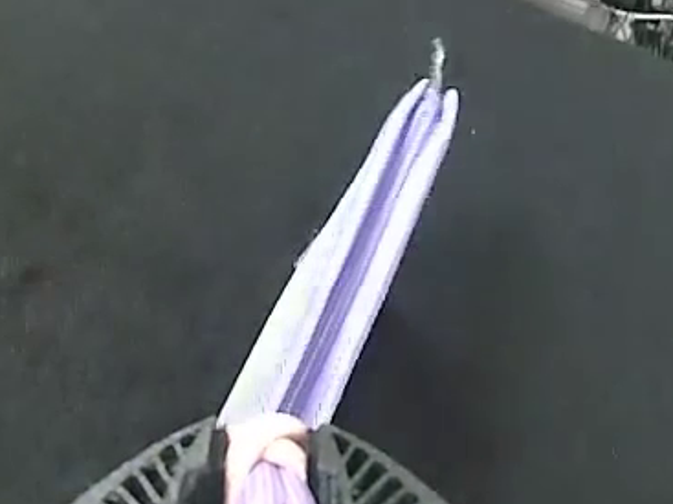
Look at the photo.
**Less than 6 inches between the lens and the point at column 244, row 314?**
no

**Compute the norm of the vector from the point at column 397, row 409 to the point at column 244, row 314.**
~2.9 inches

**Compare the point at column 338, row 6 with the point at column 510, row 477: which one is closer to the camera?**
the point at column 510, row 477

